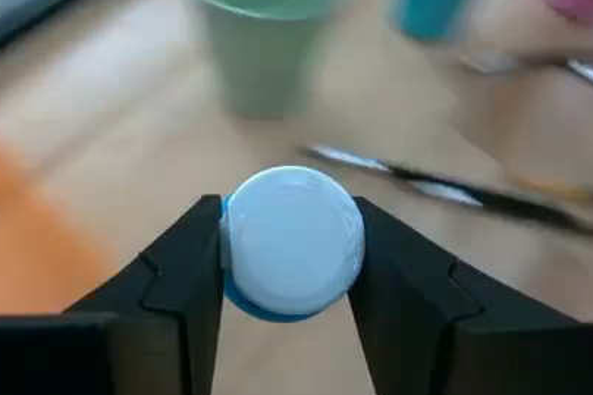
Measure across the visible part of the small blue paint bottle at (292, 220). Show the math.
Real span: about 2.8 cm
Endpoints: (292, 166), (292, 320)
Span in pixels = 320 - 166 = 154 px
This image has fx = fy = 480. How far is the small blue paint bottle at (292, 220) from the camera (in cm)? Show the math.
Depth = focal length * real span / span in pixels = 480 * 2.8 / 154 = 8.7 cm
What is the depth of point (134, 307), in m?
0.06
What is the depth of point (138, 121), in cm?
29.7
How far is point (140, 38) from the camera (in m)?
0.33
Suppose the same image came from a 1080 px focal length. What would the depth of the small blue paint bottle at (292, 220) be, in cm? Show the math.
Depth = focal length * real span / span in pixels = 1080 * 2.8 / 154 = 19.6 cm
